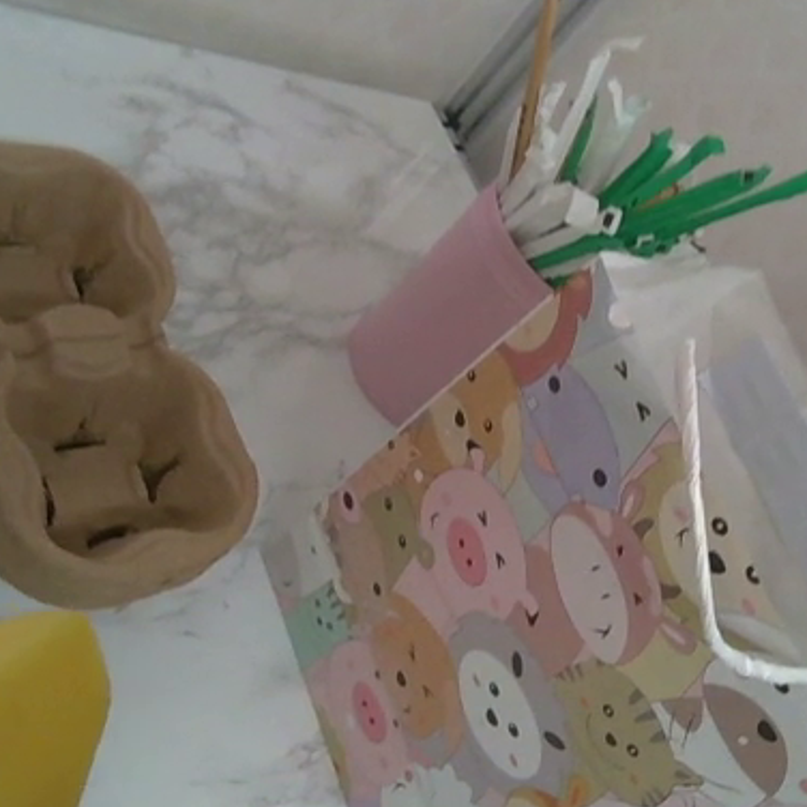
**Question:** If you push the brown pulp cup carrier at <106, 471> sideways from its left side, as seen from the camera, does it move away from the gripper or toward the gripper?
**Answer:** Toward the gripper

**Question:** In the camera image, does the brown pulp cup carrier at <106, 471> fail to be on the gripper's right?
**Answer:** Yes

